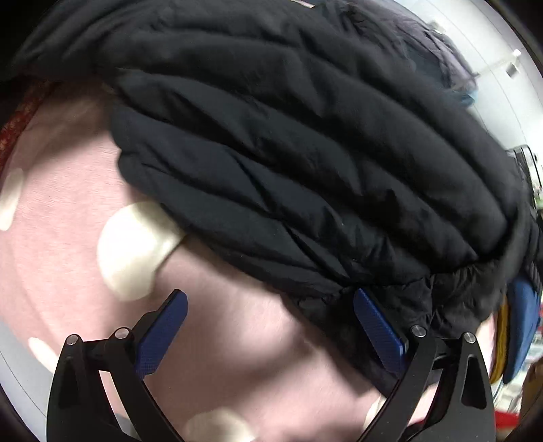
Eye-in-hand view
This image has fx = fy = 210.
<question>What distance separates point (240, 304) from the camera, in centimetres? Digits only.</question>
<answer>15.4</answer>
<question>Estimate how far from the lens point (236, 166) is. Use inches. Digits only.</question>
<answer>3.8</answer>
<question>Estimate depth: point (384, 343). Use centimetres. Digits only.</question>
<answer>6.9</answer>
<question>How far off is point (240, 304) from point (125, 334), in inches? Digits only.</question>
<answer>4.0</answer>
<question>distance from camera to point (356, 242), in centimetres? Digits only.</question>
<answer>9.3</answer>
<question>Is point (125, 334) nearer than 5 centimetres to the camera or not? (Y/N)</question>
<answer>N</answer>
